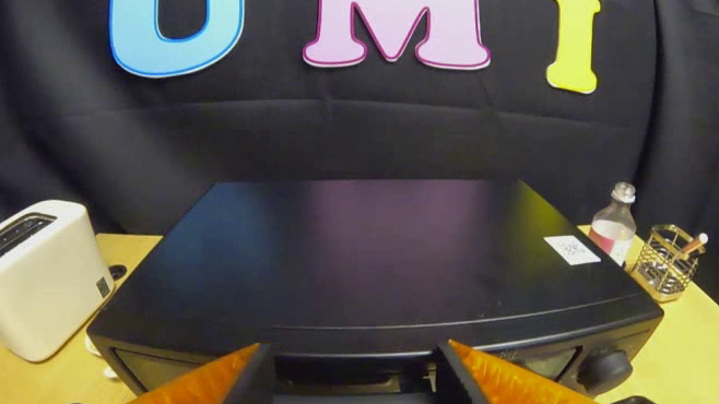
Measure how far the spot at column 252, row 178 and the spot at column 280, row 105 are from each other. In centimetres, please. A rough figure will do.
Approximately 17 cm

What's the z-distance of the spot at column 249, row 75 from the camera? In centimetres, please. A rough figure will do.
Approximately 59 cm

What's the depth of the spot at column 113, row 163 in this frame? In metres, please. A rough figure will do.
Approximately 0.61 m

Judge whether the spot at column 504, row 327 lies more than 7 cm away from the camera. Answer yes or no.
Yes

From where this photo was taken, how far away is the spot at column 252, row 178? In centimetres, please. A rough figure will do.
Approximately 67 cm

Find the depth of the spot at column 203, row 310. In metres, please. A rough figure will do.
Approximately 0.16 m

